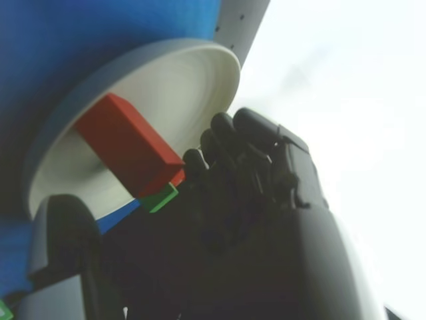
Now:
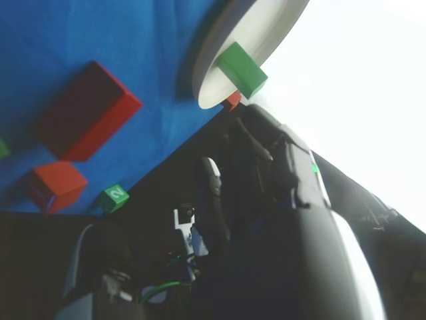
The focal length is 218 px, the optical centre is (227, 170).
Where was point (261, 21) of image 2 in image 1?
[180, 111]
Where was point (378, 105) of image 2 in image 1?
[346, 197]
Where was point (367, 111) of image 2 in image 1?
[335, 201]
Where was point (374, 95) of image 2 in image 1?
[340, 186]
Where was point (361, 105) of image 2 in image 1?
[326, 193]
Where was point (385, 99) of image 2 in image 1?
[354, 192]
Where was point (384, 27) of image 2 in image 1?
[342, 116]
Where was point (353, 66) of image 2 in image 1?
[311, 153]
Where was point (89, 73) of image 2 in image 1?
out of view
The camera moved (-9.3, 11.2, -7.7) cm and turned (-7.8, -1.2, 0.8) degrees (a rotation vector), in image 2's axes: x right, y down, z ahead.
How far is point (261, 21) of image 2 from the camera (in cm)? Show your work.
Match in image 1: (180, 111)
Lens distortion: small
With the camera's turn undone = (180, 111) rotated by (7.8, 1.2, -0.8) degrees = (182, 79)
Shift in x = 182 - 261 = -79 px
Pixels from centre = 182 - 227 = -45 px
Depth = (focal length * move right - pixels from centre * move ahead) / shift = (218 * (-9.3) - (-45) * (-7.7)) / (-79) = (-2027.4 - 346.5) / (-79) = -2373.9 / (-79) = 30.0 cm
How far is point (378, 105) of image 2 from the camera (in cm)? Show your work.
Match in image 1: (346, 197)
Lens distortion: small
With the camera's turn undone = (346, 197) rotated by (7.8, 1.2, -0.8) degrees = (351, 166)
Shift in y = 166 - 105 = 61 px
Pixels from centre = 166 - 170 = -4 px
Depth = (focal length * move down - pixels from centre * move ahead) / shift = (218 * 11.2 - (-4) * (-7.7)) / 61 = (2441.6 - 30.8) / 61 = 2410.8 / 61 = 39.5 cm
